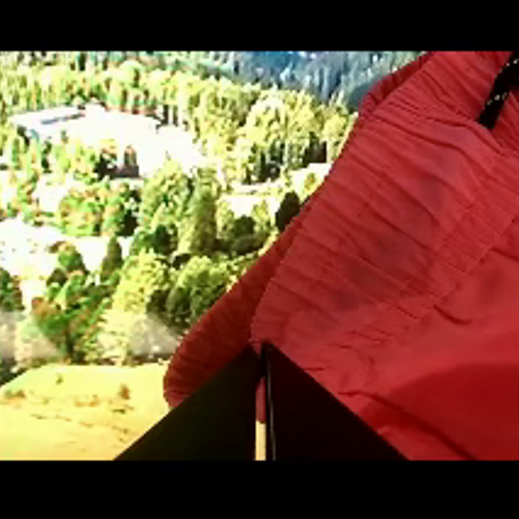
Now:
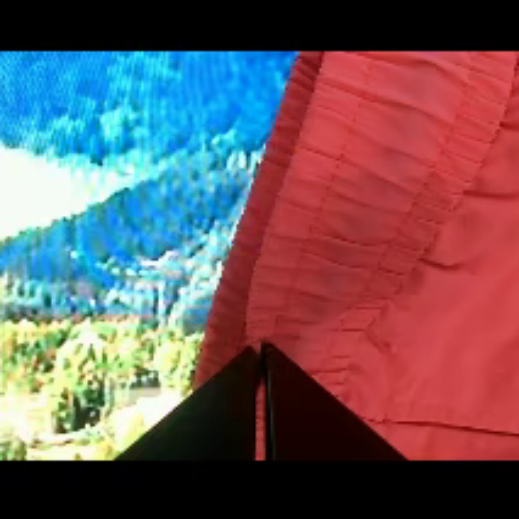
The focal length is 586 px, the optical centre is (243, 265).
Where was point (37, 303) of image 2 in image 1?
[229, 68]
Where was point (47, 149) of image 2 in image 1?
out of view
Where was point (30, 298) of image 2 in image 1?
[223, 63]
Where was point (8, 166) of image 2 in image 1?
out of view
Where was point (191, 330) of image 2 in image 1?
[353, 110]
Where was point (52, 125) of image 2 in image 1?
out of view
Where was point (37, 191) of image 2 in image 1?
out of view
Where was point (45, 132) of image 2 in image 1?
out of view
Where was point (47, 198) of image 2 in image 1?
out of view
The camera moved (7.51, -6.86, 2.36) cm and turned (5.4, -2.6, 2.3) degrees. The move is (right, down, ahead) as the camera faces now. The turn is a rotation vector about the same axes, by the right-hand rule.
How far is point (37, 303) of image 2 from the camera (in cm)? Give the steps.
Match in image 1: (229, 68)
Lens distortion: small
With the camera's turn undone = (229, 68) rotated by (-5.4, 2.6, -2.3) degrees = (249, 128)
Shift in x = 249 - 37 = 212 px
Pixels from centre = 249 - 243 = 6 px
Depth = (focal length * move right - pixels from centre * move ahead) / shift = (586 * 7.51 - 6 * 2.36) / 212 = (4400.86 - 14.16) / 212 = 4386.7 / 212 = 20.7 cm
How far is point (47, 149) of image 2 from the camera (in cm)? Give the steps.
Match in image 1: out of view, so can't triangulate
Depth ≈ 20.9 cm
